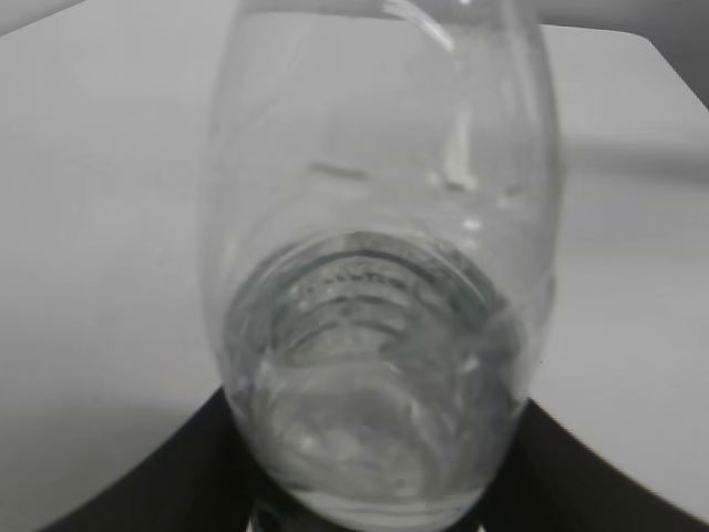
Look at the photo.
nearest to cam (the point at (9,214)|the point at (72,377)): the point at (72,377)
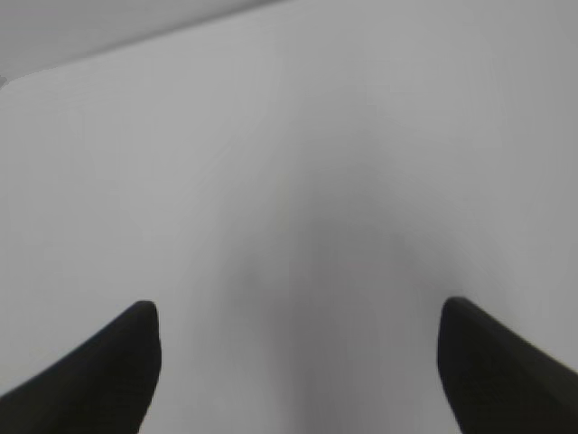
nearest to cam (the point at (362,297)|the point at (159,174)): the point at (362,297)
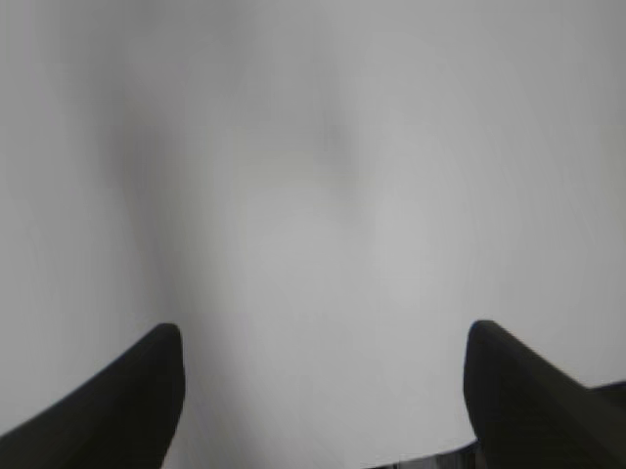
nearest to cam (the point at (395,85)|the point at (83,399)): the point at (83,399)
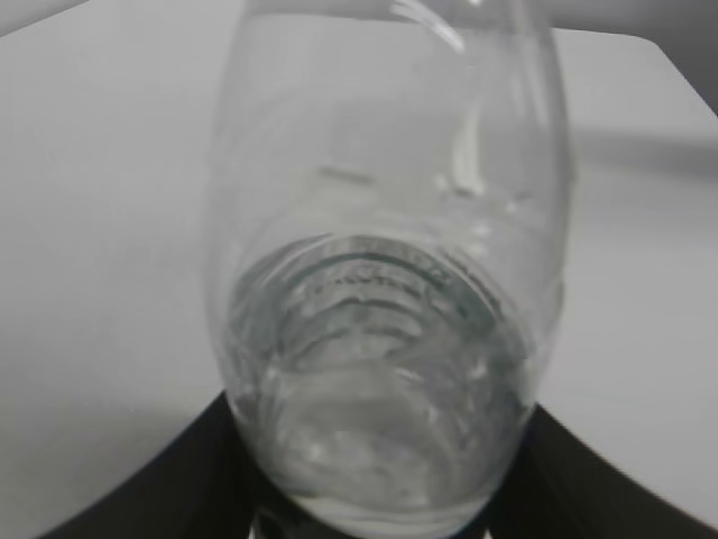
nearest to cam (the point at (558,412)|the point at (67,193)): the point at (558,412)
